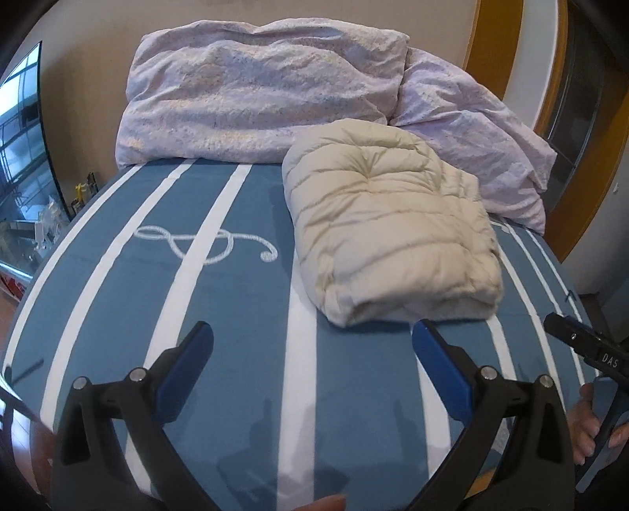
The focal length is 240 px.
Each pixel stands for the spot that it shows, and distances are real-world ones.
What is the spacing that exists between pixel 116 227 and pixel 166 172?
17.3 centimetres

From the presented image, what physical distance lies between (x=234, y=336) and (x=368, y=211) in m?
0.17

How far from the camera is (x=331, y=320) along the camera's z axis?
0.691 ft

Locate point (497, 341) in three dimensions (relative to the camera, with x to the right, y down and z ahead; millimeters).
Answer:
(235, 107, 229)

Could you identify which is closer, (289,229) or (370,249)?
(370,249)

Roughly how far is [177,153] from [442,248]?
0.48m

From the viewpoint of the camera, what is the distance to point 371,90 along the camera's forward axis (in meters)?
0.38

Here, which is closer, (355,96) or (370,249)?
(370,249)

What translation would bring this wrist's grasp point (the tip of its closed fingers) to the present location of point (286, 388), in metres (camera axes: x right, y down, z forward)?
(-0.021, 0.071, 0.045)

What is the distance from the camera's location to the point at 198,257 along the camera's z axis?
0.845 ft

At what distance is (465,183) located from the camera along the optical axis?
0.32 m

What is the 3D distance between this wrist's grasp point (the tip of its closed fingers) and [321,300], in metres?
0.09

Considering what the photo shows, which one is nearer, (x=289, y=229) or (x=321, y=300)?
(x=321, y=300)

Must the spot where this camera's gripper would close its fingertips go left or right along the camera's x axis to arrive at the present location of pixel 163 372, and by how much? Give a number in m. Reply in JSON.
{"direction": "left", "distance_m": 0.052}

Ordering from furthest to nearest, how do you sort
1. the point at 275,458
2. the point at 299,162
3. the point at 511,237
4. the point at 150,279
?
1. the point at 511,237
2. the point at 299,162
3. the point at 150,279
4. the point at 275,458

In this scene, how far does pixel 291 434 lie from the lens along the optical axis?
0.15 m

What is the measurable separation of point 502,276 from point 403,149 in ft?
0.89

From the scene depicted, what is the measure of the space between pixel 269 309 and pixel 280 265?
58mm

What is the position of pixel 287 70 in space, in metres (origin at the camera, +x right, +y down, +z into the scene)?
(-0.047, -0.347, 0.352)

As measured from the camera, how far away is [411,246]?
7.66 inches

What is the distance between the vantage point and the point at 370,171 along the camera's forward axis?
281mm

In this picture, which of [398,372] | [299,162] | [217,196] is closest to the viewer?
[398,372]

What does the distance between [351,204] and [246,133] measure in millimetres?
312

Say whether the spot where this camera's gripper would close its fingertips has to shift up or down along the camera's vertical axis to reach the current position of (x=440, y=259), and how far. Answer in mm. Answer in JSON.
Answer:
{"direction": "up", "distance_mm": 33}

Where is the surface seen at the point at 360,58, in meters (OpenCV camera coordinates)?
(0.095, -0.397, 0.357)

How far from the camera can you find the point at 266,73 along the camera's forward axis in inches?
13.99

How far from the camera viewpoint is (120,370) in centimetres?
14.9
